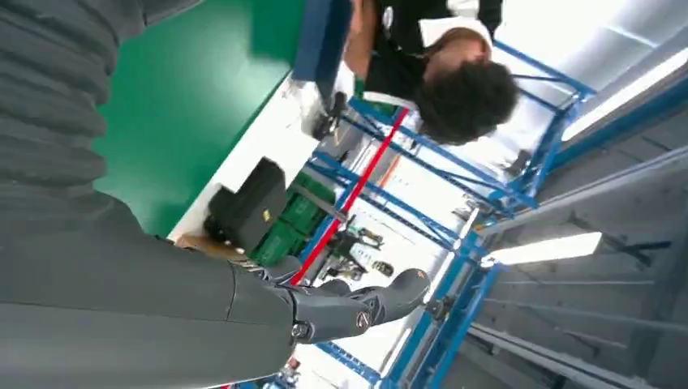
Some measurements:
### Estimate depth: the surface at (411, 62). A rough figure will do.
107 centimetres.

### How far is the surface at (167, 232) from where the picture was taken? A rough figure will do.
78 centimetres.

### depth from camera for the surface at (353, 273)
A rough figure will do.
463 centimetres.

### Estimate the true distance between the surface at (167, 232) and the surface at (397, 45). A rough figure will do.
81 centimetres.

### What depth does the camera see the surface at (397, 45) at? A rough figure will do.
105 centimetres.

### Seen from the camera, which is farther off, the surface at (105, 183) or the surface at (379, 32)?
The surface at (379, 32).

